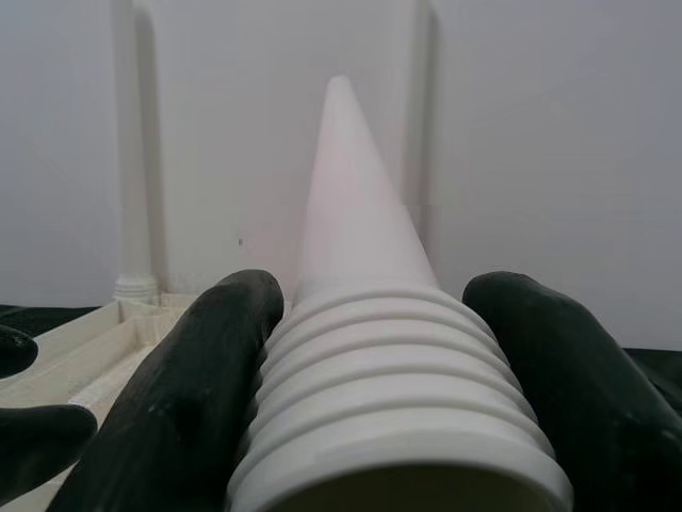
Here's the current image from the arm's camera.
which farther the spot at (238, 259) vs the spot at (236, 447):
spot at (238, 259)
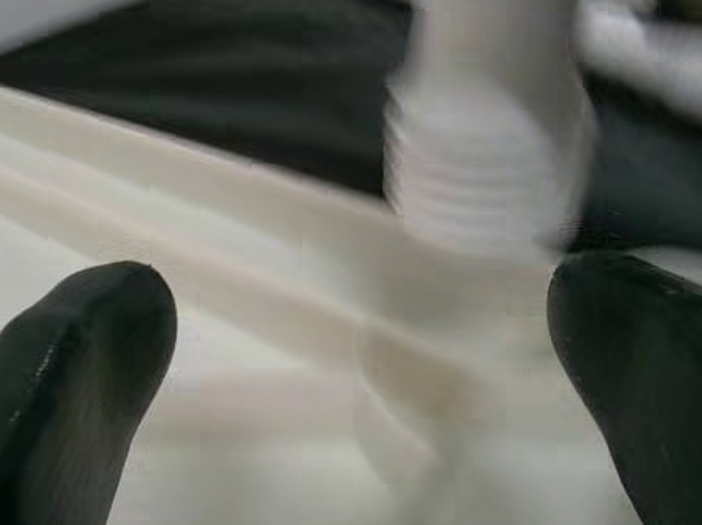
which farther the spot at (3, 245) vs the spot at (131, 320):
spot at (3, 245)
